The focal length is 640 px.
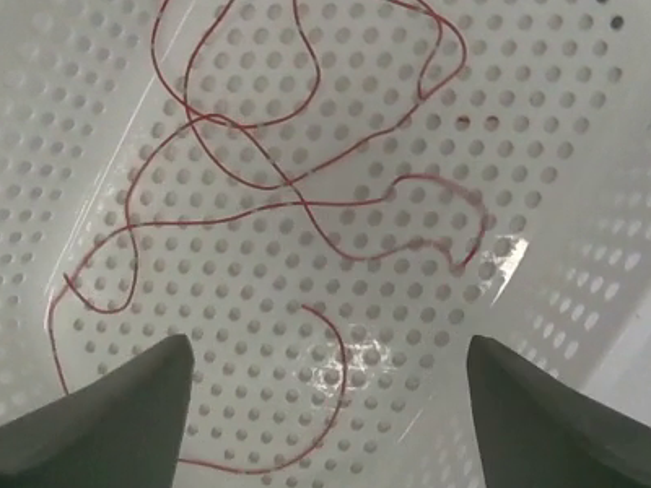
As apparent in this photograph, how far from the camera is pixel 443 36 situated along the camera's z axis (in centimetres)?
27.8

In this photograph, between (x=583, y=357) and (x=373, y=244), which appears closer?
(x=583, y=357)

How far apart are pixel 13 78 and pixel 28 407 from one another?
0.143 meters

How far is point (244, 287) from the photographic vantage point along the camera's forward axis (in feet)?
0.964

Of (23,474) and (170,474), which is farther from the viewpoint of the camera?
(170,474)

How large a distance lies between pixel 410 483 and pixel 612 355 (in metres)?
0.104

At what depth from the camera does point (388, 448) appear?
279mm

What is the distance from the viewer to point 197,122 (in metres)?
0.296

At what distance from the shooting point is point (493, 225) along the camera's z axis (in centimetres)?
27.4

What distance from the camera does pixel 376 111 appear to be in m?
0.283

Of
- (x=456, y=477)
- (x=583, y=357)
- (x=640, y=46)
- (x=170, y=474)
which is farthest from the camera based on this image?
(x=640, y=46)

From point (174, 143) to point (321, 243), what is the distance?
8.3 cm

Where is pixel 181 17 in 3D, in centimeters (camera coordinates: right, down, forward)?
(-6.4, -10.3, 29.2)

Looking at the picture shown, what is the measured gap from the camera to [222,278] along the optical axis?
0.970ft

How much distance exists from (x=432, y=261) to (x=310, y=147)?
75 millimetres

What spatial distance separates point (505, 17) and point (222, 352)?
0.637 feet

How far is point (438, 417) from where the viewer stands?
26.5 centimetres

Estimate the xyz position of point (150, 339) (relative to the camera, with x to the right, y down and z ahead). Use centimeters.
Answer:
(-8.3, 4.5, 30.1)

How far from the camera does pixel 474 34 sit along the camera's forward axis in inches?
10.85

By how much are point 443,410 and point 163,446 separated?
166 millimetres

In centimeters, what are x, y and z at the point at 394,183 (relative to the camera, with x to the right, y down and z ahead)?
(3.1, -2.7, 28.2)

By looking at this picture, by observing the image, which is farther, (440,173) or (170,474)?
(440,173)

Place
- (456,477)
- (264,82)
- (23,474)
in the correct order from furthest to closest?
(264,82) → (456,477) → (23,474)
